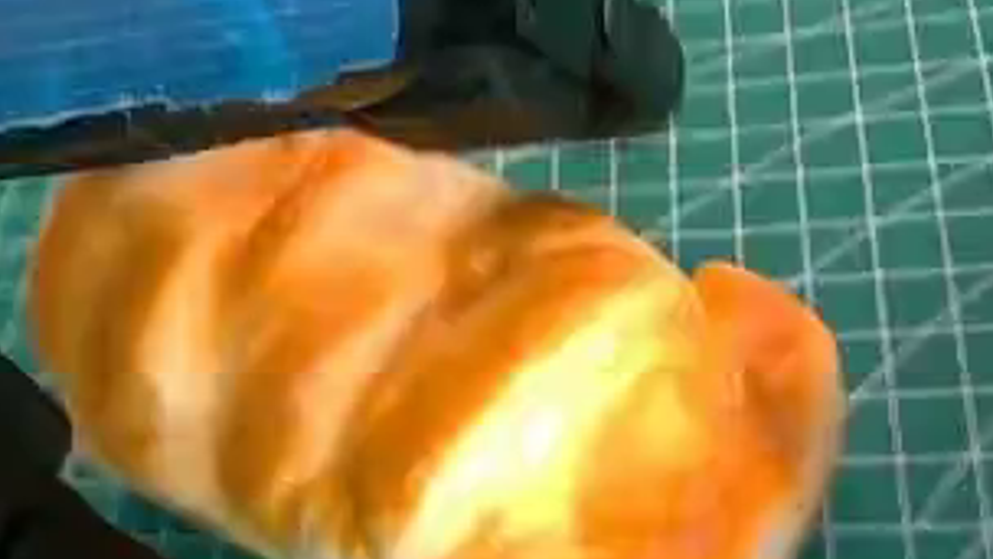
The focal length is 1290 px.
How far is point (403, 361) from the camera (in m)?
0.14
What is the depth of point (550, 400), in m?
0.14
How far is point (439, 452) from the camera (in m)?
0.13
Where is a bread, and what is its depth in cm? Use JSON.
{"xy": [409, 374], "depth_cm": 14.1}
